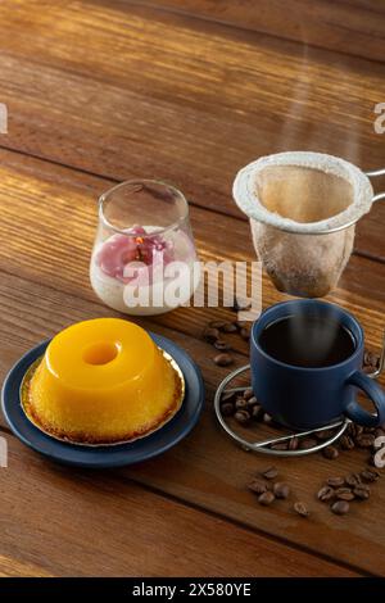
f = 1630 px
> In this picture, how far from the camera is the ceramic cup rim?
~1.048 meters.
> What's the depth to the black coffee?
~1.032 meters.
> depth from camera for the glass candle jar
~1.164 meters.
> Please tell me whether pixel x=253, y=408 or pixel x=365, y=55 is farther from the camera.
Pixel x=365, y=55.
> i need the depth for the yellow dessert
~1.025 meters.
